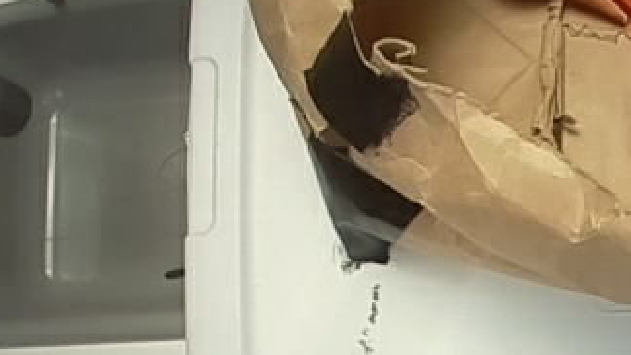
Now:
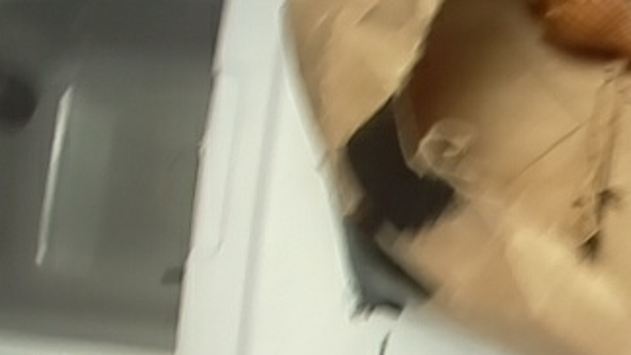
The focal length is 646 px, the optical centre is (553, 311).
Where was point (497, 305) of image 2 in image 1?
[459, 186]
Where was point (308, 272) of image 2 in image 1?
[299, 233]
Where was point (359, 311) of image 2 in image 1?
[349, 262]
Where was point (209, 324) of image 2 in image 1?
[213, 295]
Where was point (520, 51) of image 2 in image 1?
[469, 3]
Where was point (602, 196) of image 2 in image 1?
[559, 121]
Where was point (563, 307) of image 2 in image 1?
[515, 174]
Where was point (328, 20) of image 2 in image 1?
out of view
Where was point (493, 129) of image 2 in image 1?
[452, 76]
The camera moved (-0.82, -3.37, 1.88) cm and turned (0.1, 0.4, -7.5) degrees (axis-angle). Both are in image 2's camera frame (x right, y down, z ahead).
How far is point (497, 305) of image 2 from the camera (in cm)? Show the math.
In image 1: (459, 186)
Lens distortion: small
Corrected for the turn = (459, 186) rotated by (-0.1, -0.4, 7.5) degrees = (472, 176)
Shift in y = 176 - 305 = -129 px
Pixels from centre = 176 - 311 = -135 px
Depth = (focal length × move down - pixels from centre × move ahead) / shift = (646 × (-3.37) - (-135) × 1.88) / (-129) = (-2177.02 - (-253.8)) / (-129) = -1923.22 / (-129) = 14.9 cm
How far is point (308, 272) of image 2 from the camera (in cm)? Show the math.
In image 1: (299, 233)
Lens distortion: small
Corrected for the turn = (299, 233) rotated by (-0.1, -0.4, 7.5) degrees = (306, 201)
Shift in y = 201 - 272 = -71 px
Pixels from centre = 201 - 311 = -110 px
Depth = (focal length × move down - pixels from centre × move ahead) / shift = (646 × (-3.37) - (-110) × 1.88) / (-71) = (-2177.02 - (-206.8)) / (-71) = -1970.22 / (-71) = 27.7 cm
